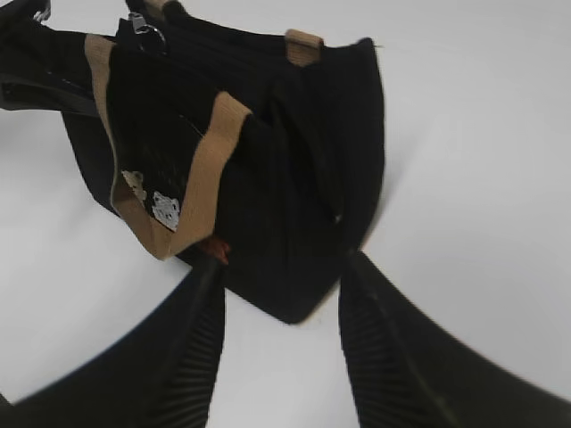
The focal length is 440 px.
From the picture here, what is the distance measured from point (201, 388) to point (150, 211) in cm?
27.6

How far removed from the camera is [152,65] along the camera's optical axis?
0.280 metres

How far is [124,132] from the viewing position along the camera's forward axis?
31.6 cm

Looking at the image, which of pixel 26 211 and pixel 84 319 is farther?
pixel 26 211

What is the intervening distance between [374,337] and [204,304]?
35 mm

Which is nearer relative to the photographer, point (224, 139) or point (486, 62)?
point (224, 139)

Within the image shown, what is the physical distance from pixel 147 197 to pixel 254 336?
0.466ft

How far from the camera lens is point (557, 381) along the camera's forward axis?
0.318m

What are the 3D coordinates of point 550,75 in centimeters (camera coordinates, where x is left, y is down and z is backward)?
(-29.5, -13.8, -49.6)

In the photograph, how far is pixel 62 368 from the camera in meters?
0.363

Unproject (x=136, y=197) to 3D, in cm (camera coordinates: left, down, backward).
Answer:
(12.2, 0.0, -35.5)

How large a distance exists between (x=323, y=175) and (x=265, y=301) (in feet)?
0.416

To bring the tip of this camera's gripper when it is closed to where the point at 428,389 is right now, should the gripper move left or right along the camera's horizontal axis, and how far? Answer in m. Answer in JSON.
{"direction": "right", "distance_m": 0.022}

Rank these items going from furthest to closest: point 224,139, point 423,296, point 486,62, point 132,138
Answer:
1. point 486,62
2. point 423,296
3. point 132,138
4. point 224,139

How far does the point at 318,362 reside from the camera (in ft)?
1.127

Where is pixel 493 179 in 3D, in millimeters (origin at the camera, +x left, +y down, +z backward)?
(-199, -17, -425)

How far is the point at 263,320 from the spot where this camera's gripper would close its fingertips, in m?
0.259

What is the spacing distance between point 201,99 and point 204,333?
20.3cm

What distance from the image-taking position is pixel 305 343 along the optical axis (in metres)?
0.353

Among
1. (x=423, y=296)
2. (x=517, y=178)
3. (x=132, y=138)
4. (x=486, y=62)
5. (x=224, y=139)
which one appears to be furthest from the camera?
(x=486, y=62)

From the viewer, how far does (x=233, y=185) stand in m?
0.291

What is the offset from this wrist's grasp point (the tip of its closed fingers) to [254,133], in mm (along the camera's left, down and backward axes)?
(19, -64, -143)

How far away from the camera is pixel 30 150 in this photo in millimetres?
514

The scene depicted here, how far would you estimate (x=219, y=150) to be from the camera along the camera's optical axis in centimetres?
27.7

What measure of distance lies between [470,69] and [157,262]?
1.346 ft

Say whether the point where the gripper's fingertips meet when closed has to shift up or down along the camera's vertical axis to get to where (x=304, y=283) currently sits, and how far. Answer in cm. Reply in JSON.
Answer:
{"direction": "down", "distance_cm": 4.4}

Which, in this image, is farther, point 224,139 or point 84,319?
point 84,319
